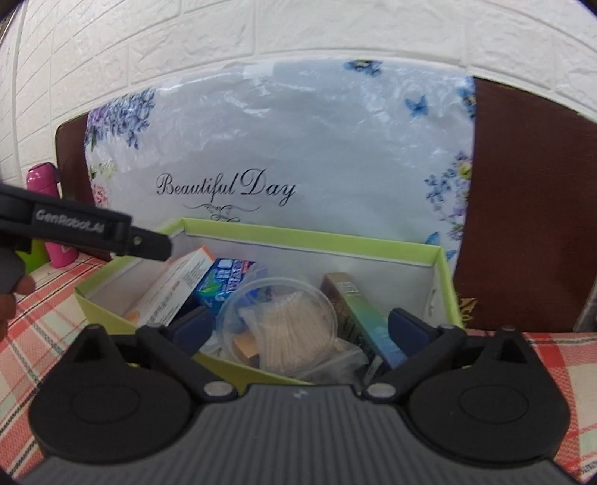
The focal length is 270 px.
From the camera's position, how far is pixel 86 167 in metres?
0.331

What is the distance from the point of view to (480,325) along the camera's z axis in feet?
0.807

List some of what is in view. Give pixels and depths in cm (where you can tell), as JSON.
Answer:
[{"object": "brown board", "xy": [530, 209], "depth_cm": 18.6}, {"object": "long green-brown carton", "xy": [358, 313], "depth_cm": 20.7}, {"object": "green box", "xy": [306, 239], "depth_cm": 25.9}, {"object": "pink bottle", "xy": [43, 178]}, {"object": "clear plastic cup", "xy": [284, 321]}, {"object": "blue packet", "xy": [224, 284], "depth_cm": 23.6}]

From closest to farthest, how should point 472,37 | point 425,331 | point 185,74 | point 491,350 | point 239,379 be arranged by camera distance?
point 491,350 → point 425,331 → point 239,379 → point 472,37 → point 185,74

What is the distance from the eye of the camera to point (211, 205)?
286 mm

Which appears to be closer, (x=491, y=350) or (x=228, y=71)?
(x=491, y=350)

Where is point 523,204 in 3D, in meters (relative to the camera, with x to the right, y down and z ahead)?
(0.203, -0.033, 0.188)

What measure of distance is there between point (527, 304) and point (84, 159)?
626mm

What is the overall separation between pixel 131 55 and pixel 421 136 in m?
0.371

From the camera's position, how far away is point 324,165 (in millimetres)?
233

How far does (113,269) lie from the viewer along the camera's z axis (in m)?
0.211

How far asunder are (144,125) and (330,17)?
23.4cm

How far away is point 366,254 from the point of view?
0.805ft

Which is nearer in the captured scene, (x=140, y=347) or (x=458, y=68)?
(x=140, y=347)

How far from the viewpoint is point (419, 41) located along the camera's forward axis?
0.182 meters

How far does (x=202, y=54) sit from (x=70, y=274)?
0.402 meters

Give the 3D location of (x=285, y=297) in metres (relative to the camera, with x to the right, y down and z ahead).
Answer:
(-0.011, 0.048, 0.234)

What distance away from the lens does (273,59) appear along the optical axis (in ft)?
0.742
